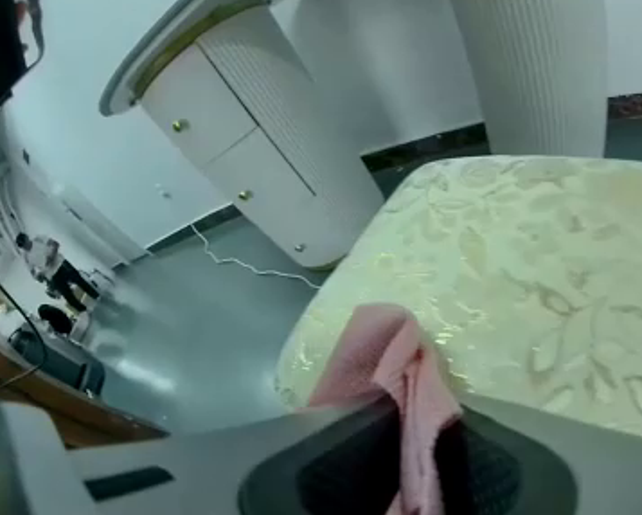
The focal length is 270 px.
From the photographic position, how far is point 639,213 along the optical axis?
76 mm

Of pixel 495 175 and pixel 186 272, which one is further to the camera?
pixel 186 272

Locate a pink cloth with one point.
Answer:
(418, 436)

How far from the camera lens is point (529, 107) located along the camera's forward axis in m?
0.354

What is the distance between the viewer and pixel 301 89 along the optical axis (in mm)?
639

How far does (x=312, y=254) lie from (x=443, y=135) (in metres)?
0.670

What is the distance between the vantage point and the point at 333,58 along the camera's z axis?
2.758ft

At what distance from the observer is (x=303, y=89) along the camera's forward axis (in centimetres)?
64.4

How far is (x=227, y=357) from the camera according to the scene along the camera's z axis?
3.351 ft

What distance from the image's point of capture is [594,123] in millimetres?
313

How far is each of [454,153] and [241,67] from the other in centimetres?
80.3

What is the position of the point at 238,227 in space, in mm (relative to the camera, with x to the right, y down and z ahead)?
(-495, -173, 1671)

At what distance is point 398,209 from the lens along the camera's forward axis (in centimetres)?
20.7

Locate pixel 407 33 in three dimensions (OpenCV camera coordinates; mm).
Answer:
(221, -717, 685)

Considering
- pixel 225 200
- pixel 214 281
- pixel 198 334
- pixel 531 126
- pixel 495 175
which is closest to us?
pixel 495 175

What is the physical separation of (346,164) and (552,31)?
59.7 cm

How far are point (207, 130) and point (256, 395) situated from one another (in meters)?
0.740

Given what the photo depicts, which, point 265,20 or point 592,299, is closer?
point 592,299
